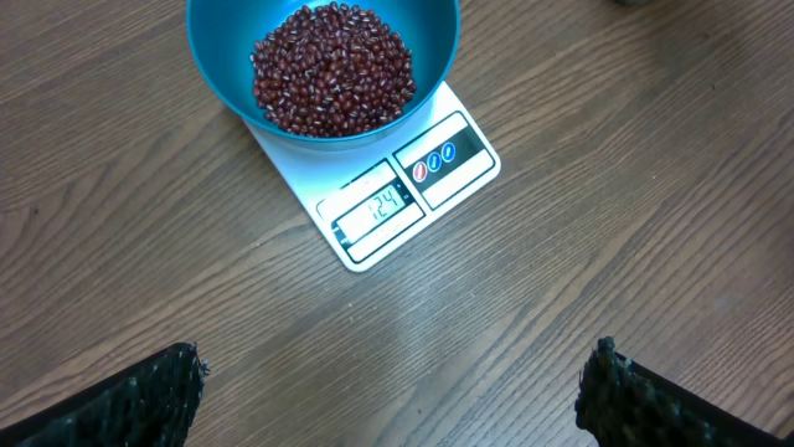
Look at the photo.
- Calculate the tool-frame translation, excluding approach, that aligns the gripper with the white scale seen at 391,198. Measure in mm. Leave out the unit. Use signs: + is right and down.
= (-5, 48)
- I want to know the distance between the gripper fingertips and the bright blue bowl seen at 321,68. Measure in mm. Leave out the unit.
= 248
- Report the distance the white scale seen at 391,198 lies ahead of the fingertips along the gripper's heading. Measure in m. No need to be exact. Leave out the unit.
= 0.22
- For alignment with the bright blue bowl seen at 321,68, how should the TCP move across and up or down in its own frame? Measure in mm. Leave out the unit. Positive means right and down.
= (-55, -46)
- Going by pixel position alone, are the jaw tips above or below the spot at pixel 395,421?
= above
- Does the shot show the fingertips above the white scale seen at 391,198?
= no
